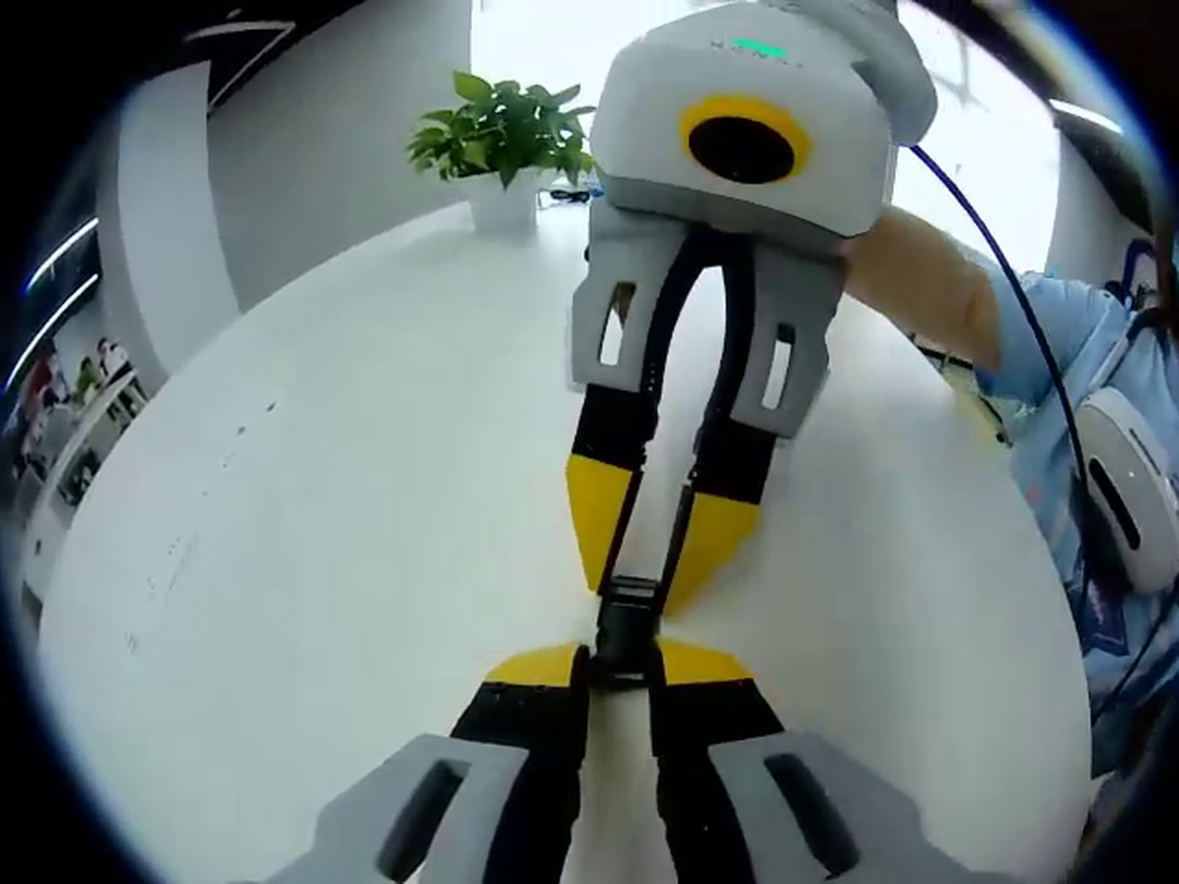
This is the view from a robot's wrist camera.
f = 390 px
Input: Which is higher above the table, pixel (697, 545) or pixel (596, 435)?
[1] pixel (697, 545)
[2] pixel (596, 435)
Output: [2] pixel (596, 435)
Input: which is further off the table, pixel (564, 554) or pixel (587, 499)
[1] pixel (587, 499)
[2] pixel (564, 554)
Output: [1] pixel (587, 499)
